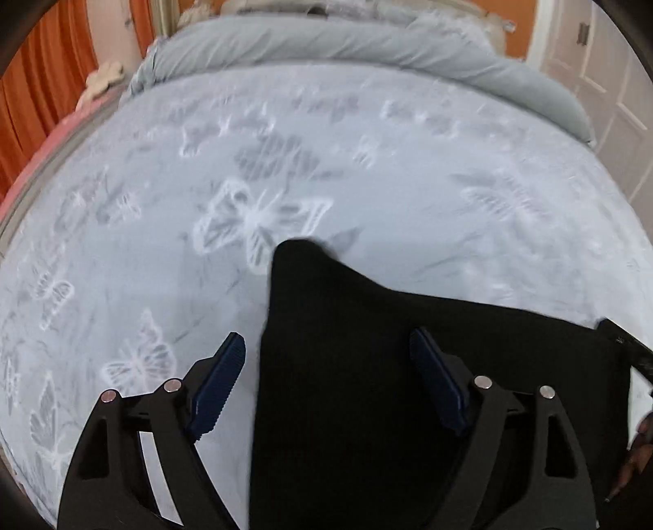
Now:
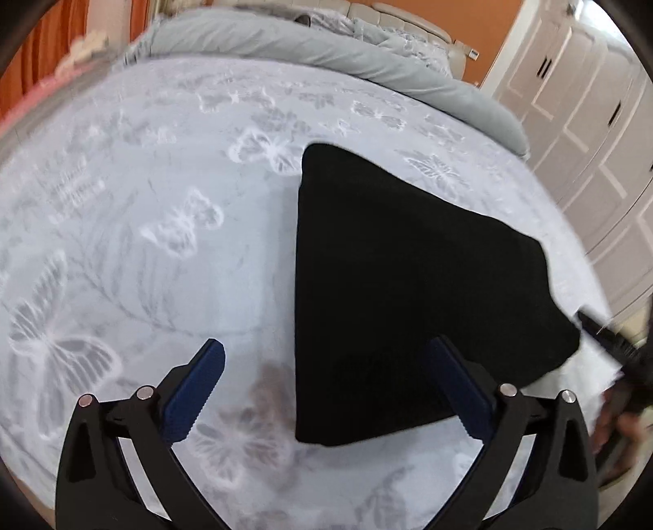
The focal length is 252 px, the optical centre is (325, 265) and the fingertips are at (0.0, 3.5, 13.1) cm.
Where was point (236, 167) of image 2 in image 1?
[197, 265]
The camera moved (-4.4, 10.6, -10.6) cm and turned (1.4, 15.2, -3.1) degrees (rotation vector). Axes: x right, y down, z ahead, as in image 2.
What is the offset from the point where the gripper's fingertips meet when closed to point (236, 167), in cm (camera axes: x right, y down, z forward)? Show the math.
In image 1: (197, 265)
Lens distortion: significant, but it mostly cancels in the depth
Without the rotation = (197, 265) rotated by (-1.4, -15.2, 3.1) degrees = (97, 261)
Parallax in x = 97 - 236 = -139 px
Pixels from centre = 97 - 325 = -228 px
Depth = (focal length · move right - pixels from centre · move ahead) / parallax = (252 · (-4.4) - (-228) · (-10.6)) / (-139) = (-1108.8 - 2416.8) / (-139) = -3525.6 / (-139) = 25.4 cm
Right of the camera ≈ -9.9 cm
Down from the camera ≈ -10.9 cm
Offset = (right, down, depth) - fingertips = (-9.9, -10.9, 25.4) - (0.0, 3.5, 13.1) = (-9.9, -14.4, 12.3) cm
Would closing now pinch that exact spot? no
